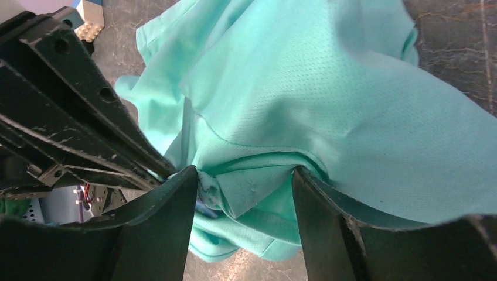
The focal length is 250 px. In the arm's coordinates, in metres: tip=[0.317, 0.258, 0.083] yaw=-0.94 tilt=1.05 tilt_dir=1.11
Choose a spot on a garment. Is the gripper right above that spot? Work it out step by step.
Garment: pixel (282, 85)
Spot straight below the gripper: (244, 169)
Offset right in the image ≈ 0.031 m
Offset up in the image ≈ 0.044 m
Image right, in the arm's axes = (cos(yaw), sin(yaw)) = (cos(-0.94), sin(-0.94)) = (0.590, -0.808)
Image up, in the arm's axes = (-sin(yaw), cos(yaw)) = (0.808, 0.590)
Move = offset right * image right + offset up * image up = 0.031 * (0.590, -0.808) + 0.044 * (0.808, 0.590) = (0.054, 0.001) m
New position = tip + move = (0.317, 0.258) + (0.054, 0.001) = (0.371, 0.259) m
Distance to move = sqrt(0.054^2 + 0.001^2) = 0.054 m
Lined up (within 0.02 m)? 0.054 >= 0.02, so no
